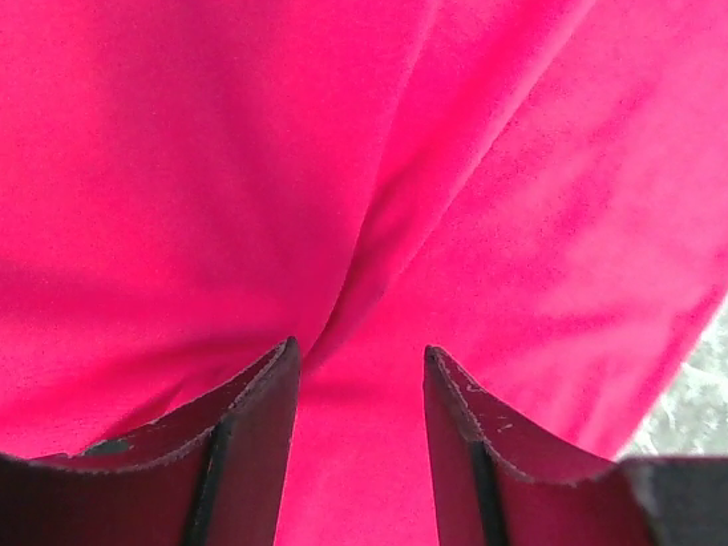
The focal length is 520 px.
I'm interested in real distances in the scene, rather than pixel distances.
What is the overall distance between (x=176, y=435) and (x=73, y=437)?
0.09 meters

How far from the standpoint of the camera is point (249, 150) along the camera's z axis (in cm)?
14.7

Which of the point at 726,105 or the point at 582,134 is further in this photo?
the point at 726,105

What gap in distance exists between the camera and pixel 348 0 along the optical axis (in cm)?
14.7

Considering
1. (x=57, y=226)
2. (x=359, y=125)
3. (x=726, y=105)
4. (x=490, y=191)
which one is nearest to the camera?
(x=57, y=226)

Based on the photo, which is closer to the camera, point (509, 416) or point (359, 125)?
point (509, 416)

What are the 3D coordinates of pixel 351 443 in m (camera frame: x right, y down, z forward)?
(-0.005, 0.062, 0.187)

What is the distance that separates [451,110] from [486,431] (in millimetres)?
114

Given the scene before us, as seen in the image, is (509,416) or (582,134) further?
(582,134)

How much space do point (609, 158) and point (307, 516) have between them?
0.18 metres

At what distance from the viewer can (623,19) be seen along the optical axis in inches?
7.24

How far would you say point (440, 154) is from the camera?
0.558 feet

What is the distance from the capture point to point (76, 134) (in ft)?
0.43

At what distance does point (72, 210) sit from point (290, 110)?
0.06 metres

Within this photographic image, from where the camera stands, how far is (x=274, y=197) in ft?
0.50

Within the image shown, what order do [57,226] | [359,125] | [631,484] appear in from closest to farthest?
[631,484], [57,226], [359,125]

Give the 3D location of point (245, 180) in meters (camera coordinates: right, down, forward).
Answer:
(-0.033, -0.026, 0.148)

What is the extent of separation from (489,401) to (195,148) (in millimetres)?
100

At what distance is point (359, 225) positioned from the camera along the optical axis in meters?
0.17

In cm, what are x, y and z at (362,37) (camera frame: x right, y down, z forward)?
(-0.1, -6.7, 15.1)

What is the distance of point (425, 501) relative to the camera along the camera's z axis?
0.21 meters

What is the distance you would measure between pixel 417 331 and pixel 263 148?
82 mm

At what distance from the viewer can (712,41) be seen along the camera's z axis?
20.2cm
